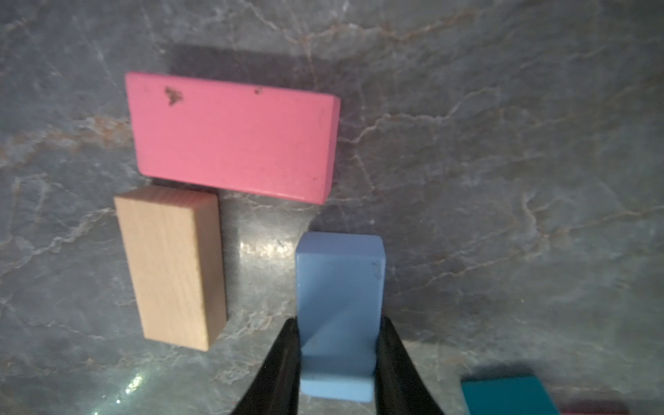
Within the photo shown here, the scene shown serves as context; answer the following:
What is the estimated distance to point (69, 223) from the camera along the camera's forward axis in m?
0.103

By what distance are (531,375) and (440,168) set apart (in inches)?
3.59

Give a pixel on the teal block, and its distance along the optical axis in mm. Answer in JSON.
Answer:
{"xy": [508, 396], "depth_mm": 91}

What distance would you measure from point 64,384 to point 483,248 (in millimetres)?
242

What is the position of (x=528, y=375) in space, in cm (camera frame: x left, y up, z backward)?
(-8.0, -6.6, -9.5)

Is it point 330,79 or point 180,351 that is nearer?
point 330,79

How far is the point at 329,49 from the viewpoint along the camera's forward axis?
7.0 cm

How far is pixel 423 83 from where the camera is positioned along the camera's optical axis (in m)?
0.069

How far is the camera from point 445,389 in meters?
0.103

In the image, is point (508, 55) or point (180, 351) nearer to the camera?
point (508, 55)

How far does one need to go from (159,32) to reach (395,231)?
0.326 feet

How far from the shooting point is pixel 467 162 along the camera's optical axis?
2.91 inches

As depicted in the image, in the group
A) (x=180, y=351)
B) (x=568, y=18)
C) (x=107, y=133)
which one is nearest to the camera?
(x=568, y=18)

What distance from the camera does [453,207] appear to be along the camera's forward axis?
79mm

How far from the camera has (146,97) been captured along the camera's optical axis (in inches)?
2.61

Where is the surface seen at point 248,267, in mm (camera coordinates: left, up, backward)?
(35, -25, -97)

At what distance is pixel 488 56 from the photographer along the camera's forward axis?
65mm
